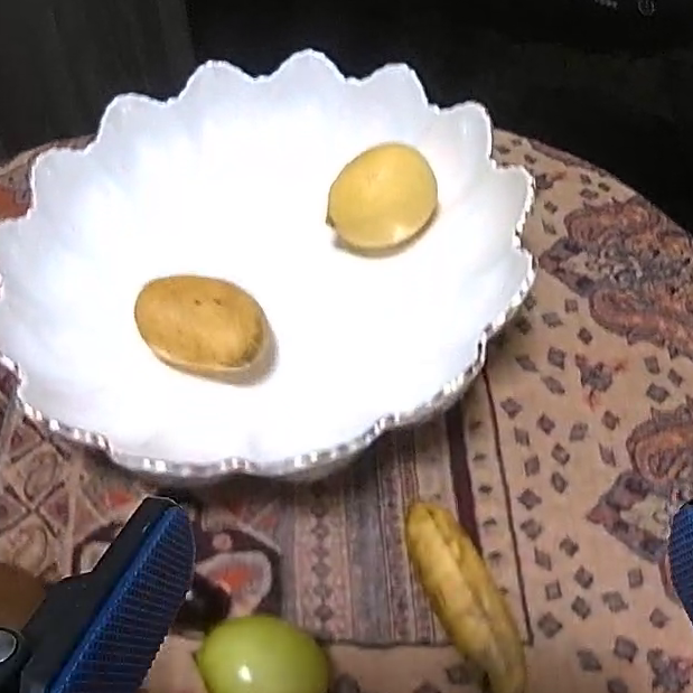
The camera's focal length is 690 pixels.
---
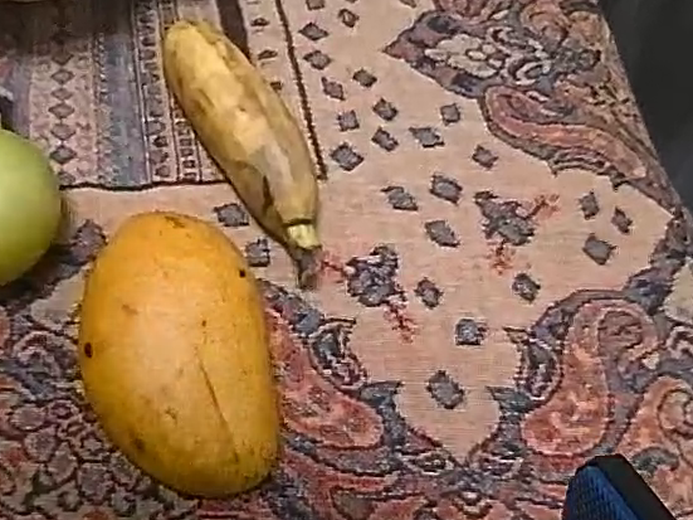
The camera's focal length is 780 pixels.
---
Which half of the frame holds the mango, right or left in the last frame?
left
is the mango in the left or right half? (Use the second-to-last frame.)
left
